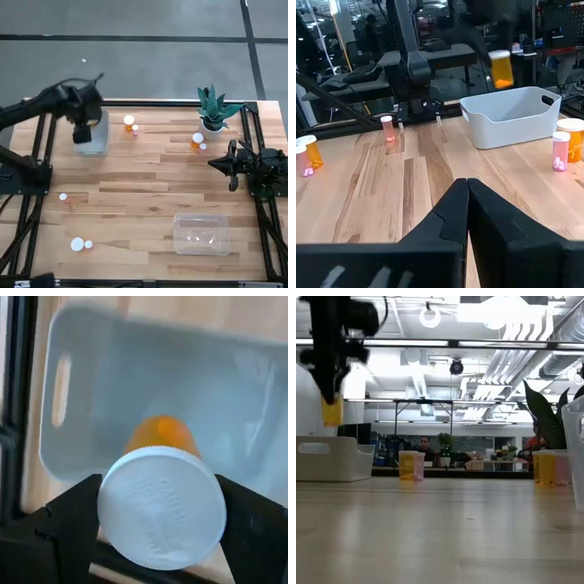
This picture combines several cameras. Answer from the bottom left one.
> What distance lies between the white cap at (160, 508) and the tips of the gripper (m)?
0.021
